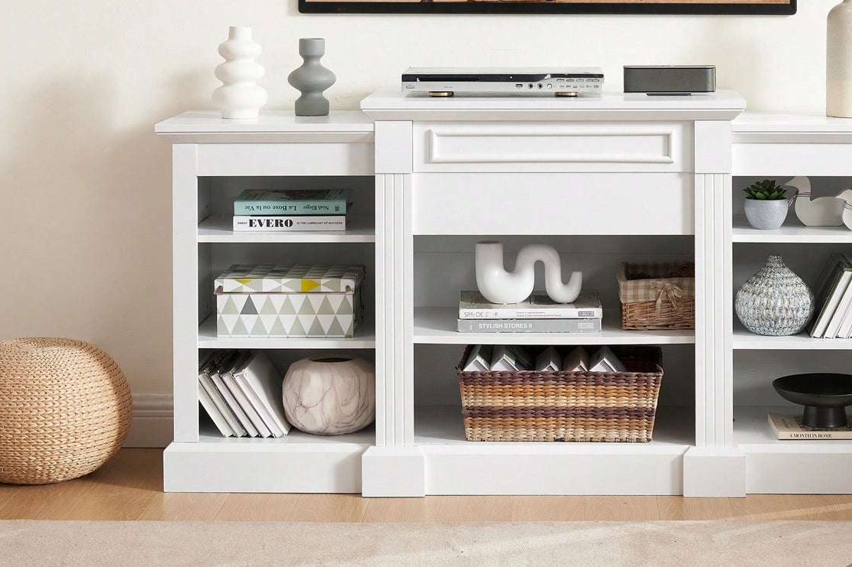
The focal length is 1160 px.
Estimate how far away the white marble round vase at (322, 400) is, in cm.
293.4
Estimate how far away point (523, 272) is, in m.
2.945
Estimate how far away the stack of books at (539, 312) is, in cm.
289.8
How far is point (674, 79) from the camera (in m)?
2.926
